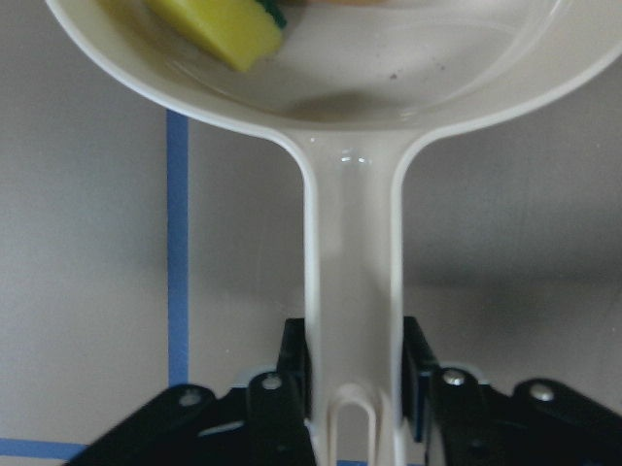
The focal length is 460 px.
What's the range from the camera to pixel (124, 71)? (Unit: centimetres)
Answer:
Pixel (124, 71) sits about 14.5 centimetres away.
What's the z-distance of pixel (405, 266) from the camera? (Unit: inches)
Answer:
Maybe 8.4 inches.
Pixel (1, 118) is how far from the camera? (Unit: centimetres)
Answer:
20.8 centimetres.
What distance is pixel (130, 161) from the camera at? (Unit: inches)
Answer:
Pixel (130, 161) sits about 8.2 inches away.
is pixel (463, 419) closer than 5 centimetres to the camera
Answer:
no
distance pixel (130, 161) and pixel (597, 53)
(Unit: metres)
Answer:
Roughly 0.189 metres in a straight line.
